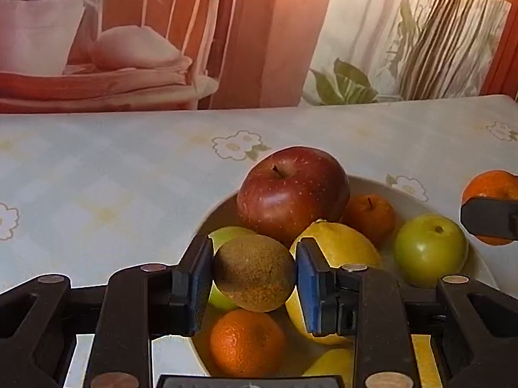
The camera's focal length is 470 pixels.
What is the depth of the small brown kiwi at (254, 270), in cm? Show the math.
Real span ≈ 2.4 cm
Edges: (254, 235), (254, 311)
Span in the image = 311 - 235 = 76 px
Distance from the camera = focal length * real span / span in the image = 470 * 2.4 / 76 = 14.8 cm
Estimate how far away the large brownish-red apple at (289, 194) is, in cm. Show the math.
Real span ≈ 6.6 cm
Edges: (240, 219), (343, 168)
Span in the image = sqrt((343 - 240)^2 + (219 - 168)^2) = 115 px
Distance from the camera = focal length * real span / span in the image = 470 * 6.6 / 115 = 27.0 cm
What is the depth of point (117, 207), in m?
0.30
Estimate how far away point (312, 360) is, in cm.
22.3
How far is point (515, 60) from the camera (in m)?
0.62
